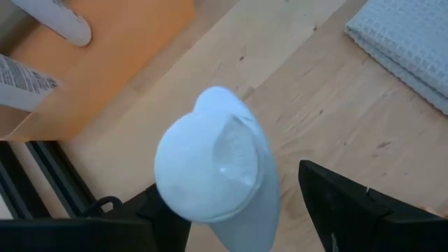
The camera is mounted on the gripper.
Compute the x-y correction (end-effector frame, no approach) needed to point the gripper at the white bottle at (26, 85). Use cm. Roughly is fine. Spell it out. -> twenty-one centimetres to the left / two centimetres up
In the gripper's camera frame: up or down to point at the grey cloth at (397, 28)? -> up
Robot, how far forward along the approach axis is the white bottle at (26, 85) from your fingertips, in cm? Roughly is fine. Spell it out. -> thirteen centimetres
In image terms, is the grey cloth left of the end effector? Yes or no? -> no
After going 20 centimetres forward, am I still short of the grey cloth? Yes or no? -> no
